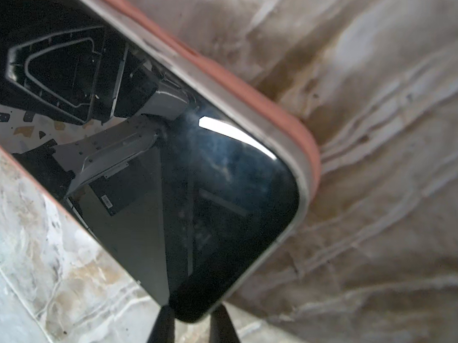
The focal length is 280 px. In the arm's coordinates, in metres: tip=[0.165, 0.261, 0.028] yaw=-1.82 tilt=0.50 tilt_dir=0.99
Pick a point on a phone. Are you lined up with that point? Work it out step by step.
Phone: pixel (132, 84)
Spot straight below the gripper: (191, 317)
Gap right in the picture ≈ -0.018 m
Gap up in the picture ≈ 0.071 m
Picture right, in the arm's axes = (cos(yaw), sin(yaw)) = (cos(-1.82), sin(-1.82)) = (-0.247, -0.969)
Picture up, in the arm's axes = (-sin(yaw), cos(yaw)) = (0.969, -0.247)
Move = gap right × picture right + gap up × picture up = -0.018 × (-0.247, -0.969) + 0.071 × (0.969, -0.247) = (0.073, 0.000) m
Target = tip + move = (0.165, 0.261) + (0.073, 0.000) = (0.238, 0.261) m
Length of the move = √(0.073² + 0.000²) = 0.073 m
Lined up (within 0.02 m)? 0.073 ≥ 0.02, so no
